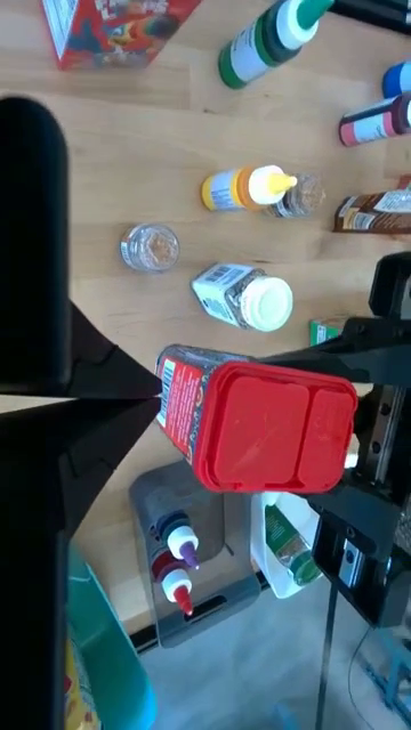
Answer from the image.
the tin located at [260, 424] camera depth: 13.2 cm.
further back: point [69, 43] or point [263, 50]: Point [263, 50].
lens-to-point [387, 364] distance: 16.2 cm.
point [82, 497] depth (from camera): 6.2 cm.
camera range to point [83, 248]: 32.5 cm.
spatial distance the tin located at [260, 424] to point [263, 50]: 30.1 cm.
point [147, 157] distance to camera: 32.7 cm.
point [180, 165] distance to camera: 34.2 cm.
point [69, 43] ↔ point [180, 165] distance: 12.4 cm.
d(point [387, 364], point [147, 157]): 27.9 cm.
